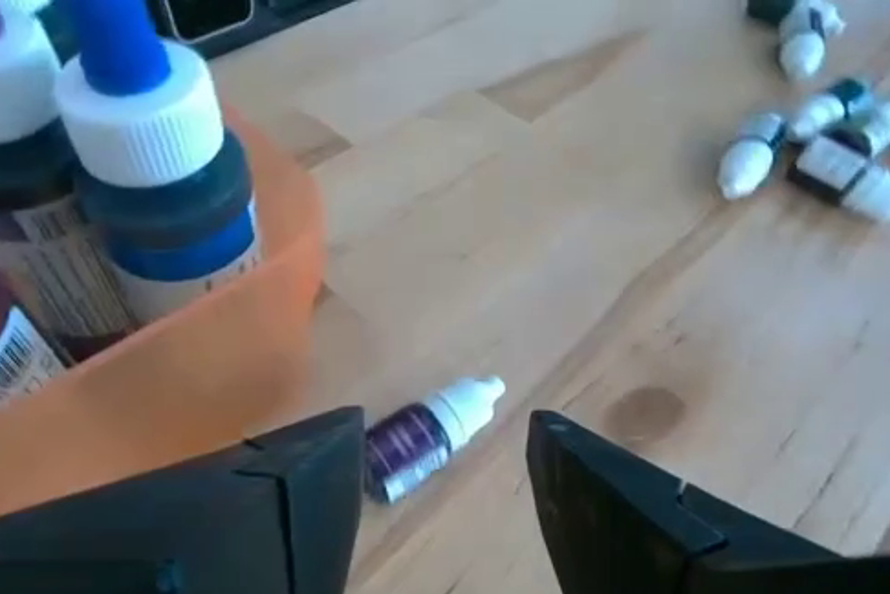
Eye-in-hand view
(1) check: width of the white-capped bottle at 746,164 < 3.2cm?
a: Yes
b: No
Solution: a
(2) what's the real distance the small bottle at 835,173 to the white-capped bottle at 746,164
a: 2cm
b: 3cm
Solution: b
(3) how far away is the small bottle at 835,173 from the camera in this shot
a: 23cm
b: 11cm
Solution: a
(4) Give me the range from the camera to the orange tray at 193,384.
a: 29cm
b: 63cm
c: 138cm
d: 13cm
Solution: d
